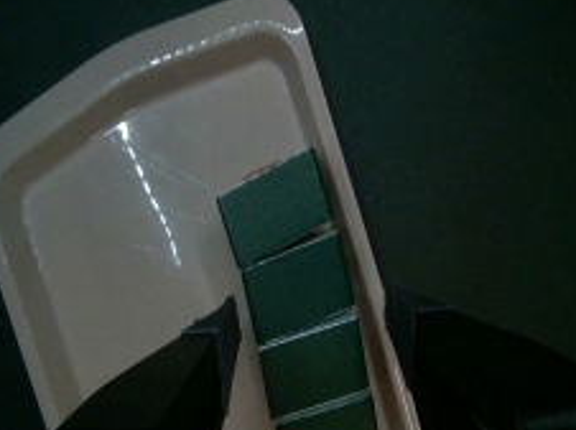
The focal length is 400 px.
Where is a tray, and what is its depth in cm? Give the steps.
Position in the image: (103, 227)
Edges: (30, 377), (376, 271)
Span in the image = √((376 - 30)² + (377 - 271)²) = 362 px
Real span ≈ 15.2 cm
Depth = focal length · real span / span in the image = 400 · 15.2 / 362 = 16.8 cm
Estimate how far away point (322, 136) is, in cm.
17.2
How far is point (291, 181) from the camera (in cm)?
14.8
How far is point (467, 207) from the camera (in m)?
0.180
